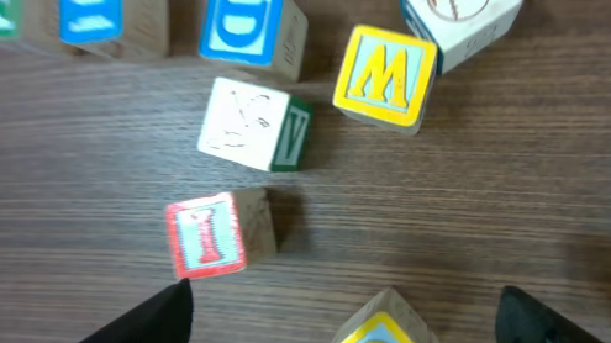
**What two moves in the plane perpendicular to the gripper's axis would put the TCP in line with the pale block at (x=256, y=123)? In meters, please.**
Shift 0.033 meters left and 0.021 meters up.

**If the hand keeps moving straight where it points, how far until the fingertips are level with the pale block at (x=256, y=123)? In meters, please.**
Roughly 0.068 meters ahead of the tips.

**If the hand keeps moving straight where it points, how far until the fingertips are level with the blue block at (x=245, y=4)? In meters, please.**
Roughly 0.088 meters ahead of the tips.

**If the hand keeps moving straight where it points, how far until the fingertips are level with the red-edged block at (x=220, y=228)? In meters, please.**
Roughly 0.052 meters ahead of the tips.

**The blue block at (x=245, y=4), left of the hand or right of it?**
Left, no doubt.

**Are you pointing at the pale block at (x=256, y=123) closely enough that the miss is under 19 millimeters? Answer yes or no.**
No

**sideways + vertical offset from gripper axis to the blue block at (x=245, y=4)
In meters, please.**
The gripper should go 0.038 meters left and 0.061 meters up.

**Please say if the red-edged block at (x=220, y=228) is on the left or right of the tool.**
Pretty sure it's left.

